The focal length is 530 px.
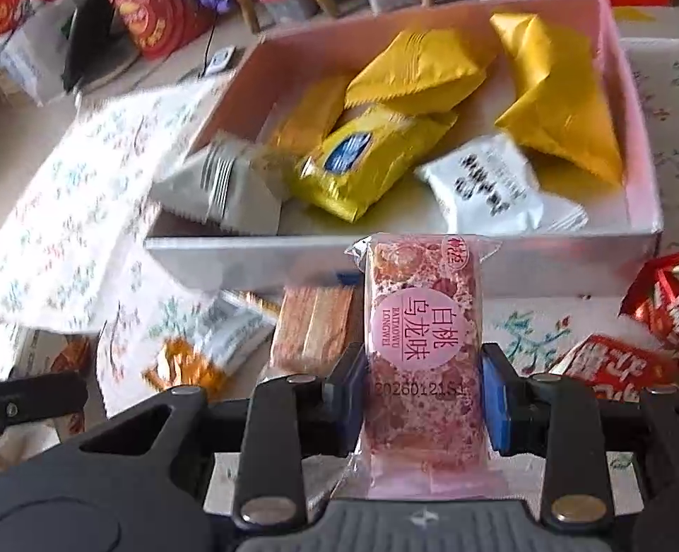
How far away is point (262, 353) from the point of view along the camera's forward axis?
0.871 ft

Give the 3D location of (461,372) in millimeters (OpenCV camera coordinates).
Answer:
(29, 24, 125)

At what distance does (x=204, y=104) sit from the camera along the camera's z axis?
0.431 m

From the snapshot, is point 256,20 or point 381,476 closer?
point 381,476

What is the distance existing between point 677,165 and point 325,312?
0.200 metres

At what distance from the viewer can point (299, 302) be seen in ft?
0.801

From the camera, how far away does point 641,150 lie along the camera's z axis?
0.658 ft

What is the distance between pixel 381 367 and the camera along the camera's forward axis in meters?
0.130

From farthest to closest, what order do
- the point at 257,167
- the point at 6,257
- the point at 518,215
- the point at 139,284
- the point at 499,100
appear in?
the point at 6,257 → the point at 139,284 → the point at 499,100 → the point at 257,167 → the point at 518,215

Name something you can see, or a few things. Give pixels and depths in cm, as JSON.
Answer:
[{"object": "pink snack bar", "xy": [425, 319], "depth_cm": 13.1}, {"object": "wafer pack", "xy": [314, 326], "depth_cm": 23.3}, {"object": "open pink box", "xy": [636, 121], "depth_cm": 20.9}]

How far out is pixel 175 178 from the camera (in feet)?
0.911

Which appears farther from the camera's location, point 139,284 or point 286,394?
point 139,284

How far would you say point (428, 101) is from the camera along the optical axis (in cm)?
26.3

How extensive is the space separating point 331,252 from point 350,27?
19.7 centimetres

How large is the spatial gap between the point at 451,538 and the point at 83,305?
0.352m

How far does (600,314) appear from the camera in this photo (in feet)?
0.687

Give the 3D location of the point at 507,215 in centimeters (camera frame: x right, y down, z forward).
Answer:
(7.7, -2.8, 23.2)

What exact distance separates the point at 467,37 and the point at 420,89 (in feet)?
0.329
